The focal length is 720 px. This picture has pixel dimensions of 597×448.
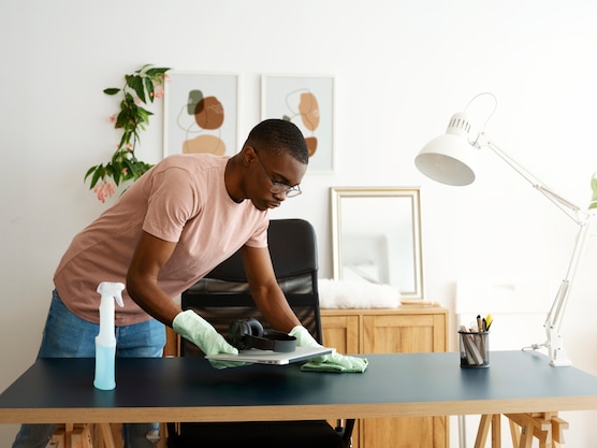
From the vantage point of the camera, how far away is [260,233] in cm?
220

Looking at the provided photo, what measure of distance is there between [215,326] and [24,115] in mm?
1557

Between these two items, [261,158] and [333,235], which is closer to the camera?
[261,158]

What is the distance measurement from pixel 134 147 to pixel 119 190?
214 mm

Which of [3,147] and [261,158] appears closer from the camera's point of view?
[261,158]

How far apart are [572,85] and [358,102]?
107cm

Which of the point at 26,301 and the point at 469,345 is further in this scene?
the point at 26,301

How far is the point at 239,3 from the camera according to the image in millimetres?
3385

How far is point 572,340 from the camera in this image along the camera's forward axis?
3.49 meters

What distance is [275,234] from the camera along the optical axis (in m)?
2.53

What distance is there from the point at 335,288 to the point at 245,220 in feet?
3.61

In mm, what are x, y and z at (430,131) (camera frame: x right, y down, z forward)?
(631, -443, 3459)

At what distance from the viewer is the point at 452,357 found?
82.8 inches

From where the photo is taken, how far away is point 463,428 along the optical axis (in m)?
3.26

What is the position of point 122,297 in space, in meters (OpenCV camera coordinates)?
(-0.50, 0.21, 2.07)

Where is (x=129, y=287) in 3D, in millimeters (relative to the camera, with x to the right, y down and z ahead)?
(-427, 160, 1821)

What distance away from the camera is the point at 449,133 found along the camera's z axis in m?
2.11

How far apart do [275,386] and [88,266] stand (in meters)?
0.72

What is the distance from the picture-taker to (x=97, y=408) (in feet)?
4.86

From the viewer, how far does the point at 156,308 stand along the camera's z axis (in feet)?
5.94

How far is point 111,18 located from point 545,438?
2.61 metres
